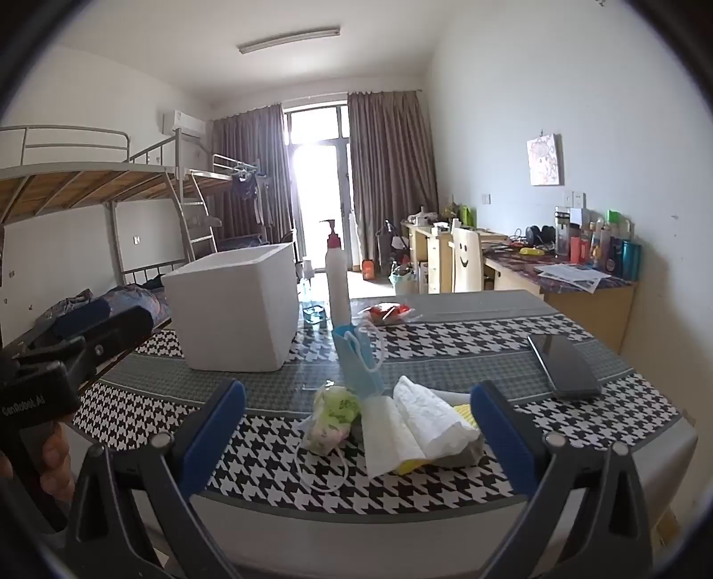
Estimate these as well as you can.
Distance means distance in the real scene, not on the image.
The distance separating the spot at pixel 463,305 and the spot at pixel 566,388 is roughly 33.1cm.
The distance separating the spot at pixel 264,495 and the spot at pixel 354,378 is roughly 15.4cm.
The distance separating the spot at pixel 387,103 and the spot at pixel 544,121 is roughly 291.5cm.
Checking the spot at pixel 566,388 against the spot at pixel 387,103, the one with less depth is the spot at pixel 566,388.
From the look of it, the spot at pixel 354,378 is 28.5cm from the camera.
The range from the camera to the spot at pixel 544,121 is 100.7cm.
